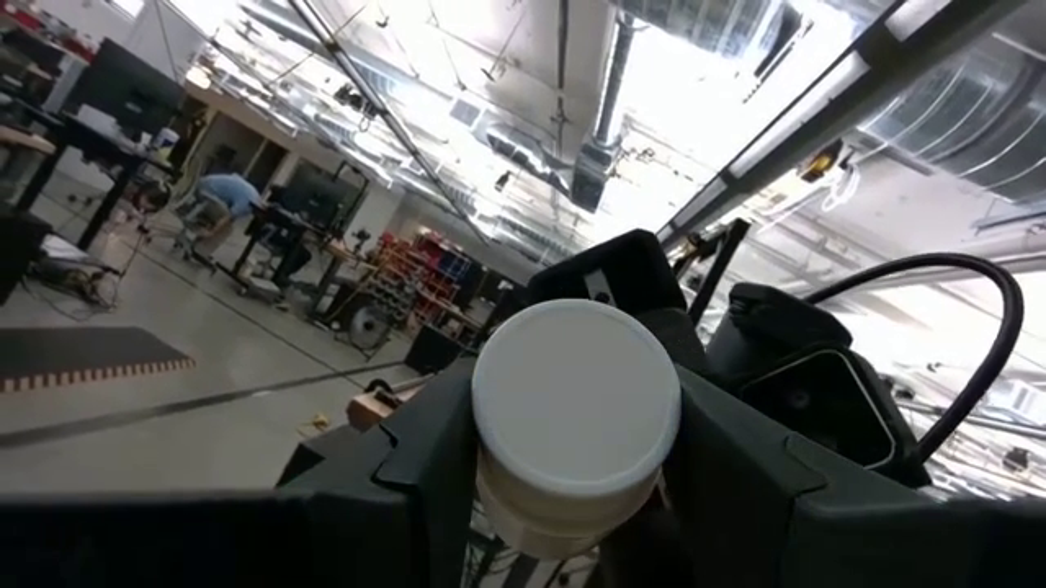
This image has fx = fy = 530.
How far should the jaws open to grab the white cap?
Approximately 34 millimeters.

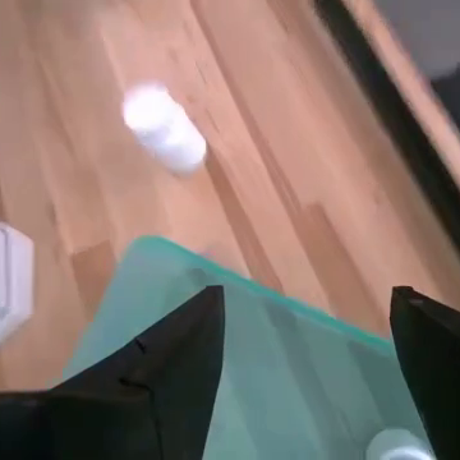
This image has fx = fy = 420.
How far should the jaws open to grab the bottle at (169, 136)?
Approximately 39 millimeters.

